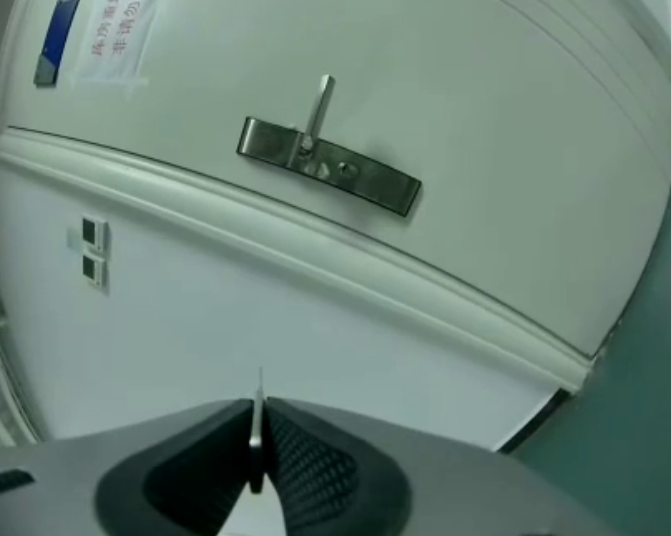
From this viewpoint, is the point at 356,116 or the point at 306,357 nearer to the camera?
the point at 356,116

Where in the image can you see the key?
[256,438]

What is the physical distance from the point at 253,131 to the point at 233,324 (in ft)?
1.336

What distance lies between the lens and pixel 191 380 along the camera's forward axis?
1.933 ft

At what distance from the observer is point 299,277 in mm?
496

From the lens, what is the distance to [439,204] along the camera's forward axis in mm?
457

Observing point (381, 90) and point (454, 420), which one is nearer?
point (381, 90)

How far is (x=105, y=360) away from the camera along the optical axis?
57.4 cm

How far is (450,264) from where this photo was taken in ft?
1.629

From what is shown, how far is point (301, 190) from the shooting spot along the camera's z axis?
0.439m

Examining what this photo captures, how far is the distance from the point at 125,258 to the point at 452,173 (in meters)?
0.723

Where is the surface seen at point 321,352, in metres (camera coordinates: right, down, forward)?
(-0.027, 0.191, 0.554)

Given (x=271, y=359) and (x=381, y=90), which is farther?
(x=271, y=359)

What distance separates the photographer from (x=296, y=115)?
0.395 metres

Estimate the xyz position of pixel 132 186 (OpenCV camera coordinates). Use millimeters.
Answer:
(-410, -180, 394)

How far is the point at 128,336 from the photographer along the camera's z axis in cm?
53.8

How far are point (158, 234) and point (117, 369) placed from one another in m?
0.552

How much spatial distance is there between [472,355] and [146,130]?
0.869 metres
